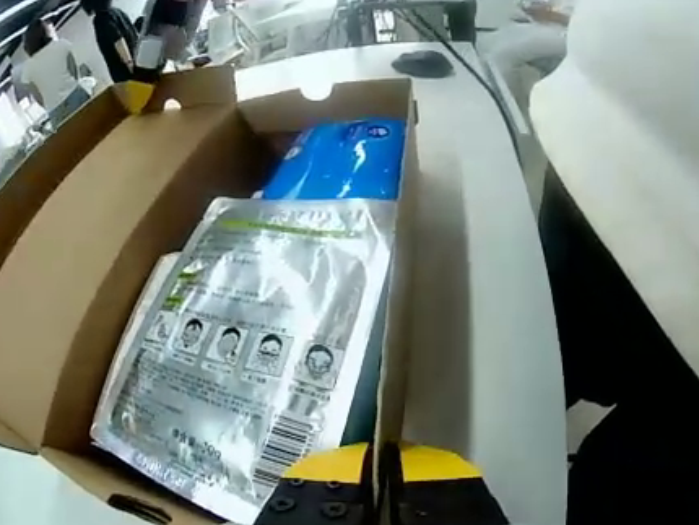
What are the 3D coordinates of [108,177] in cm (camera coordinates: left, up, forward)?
(18.0, 6.7, 20.5)

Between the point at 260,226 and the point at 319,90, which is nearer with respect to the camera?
the point at 260,226

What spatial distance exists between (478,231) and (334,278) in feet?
0.461

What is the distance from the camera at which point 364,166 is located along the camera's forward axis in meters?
0.214

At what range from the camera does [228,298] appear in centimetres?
16.3

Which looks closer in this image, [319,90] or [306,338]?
[306,338]

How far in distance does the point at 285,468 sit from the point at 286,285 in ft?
0.275

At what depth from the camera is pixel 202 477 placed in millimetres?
109

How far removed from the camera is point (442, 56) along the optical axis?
1.542ft

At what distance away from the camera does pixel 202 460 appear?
11.3 centimetres

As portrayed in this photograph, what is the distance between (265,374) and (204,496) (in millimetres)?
59

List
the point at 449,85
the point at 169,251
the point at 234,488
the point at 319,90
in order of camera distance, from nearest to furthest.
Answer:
the point at 234,488
the point at 169,251
the point at 319,90
the point at 449,85

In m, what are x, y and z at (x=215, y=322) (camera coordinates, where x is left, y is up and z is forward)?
(0.065, -0.028, 0.155)

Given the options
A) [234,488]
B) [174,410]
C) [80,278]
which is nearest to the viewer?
[234,488]

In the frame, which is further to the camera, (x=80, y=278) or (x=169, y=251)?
(x=169, y=251)

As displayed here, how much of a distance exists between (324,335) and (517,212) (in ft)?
0.651

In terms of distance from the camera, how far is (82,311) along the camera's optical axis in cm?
13.8

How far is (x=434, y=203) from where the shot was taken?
0.903ft

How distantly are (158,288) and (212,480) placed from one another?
0.111m

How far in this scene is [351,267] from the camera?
161mm

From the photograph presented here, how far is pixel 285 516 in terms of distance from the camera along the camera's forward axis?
0.065 meters

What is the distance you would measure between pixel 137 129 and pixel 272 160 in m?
0.134

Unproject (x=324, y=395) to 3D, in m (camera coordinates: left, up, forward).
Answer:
(0.010, -0.051, 0.125)
